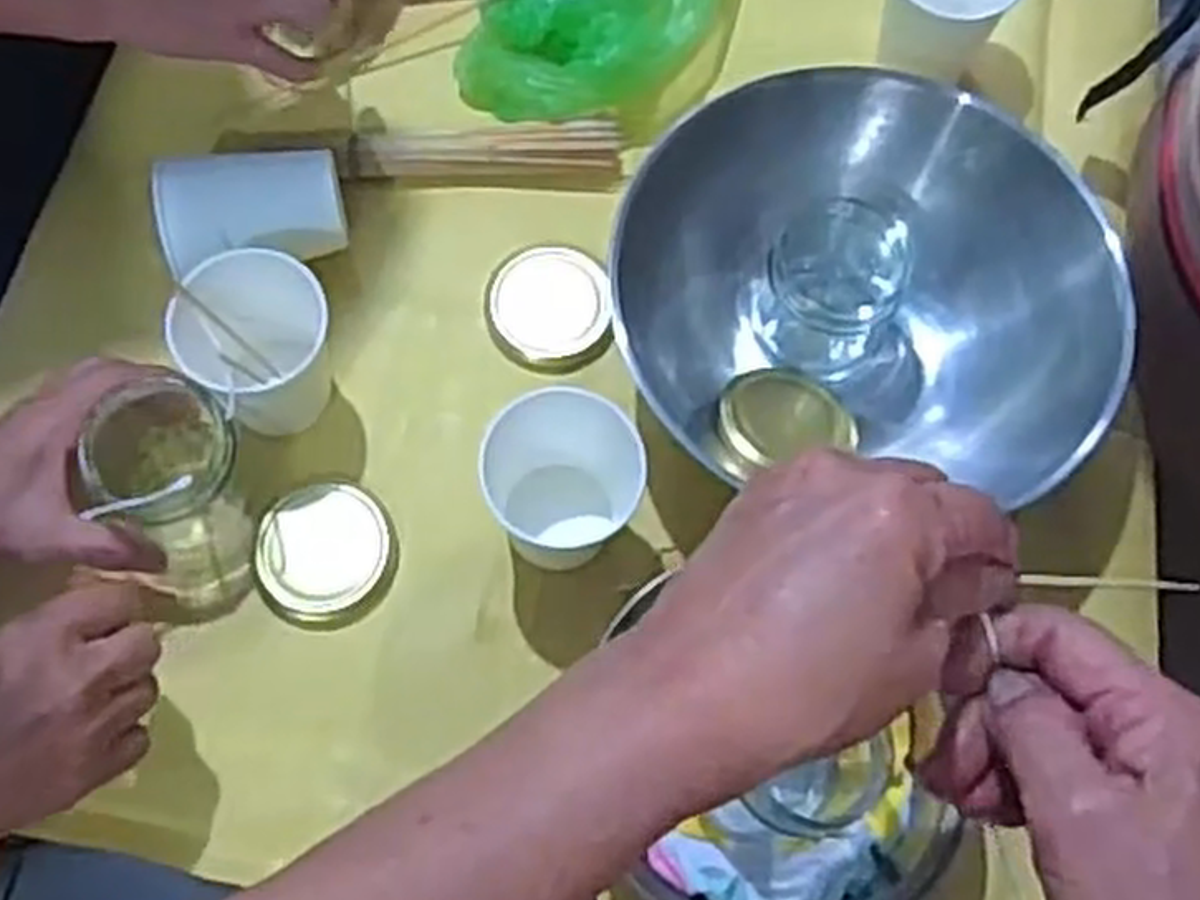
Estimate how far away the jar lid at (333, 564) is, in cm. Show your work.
Opposite edges: (324, 482), (324, 628)
Physical span: about 7.3 cm
Span in pixels = 628 - 482 = 146 px
Focal length: about 1270 px
Depth = focal length * physical span / span in pixels = 1270 * 7.3 / 146 = 63.5 cm
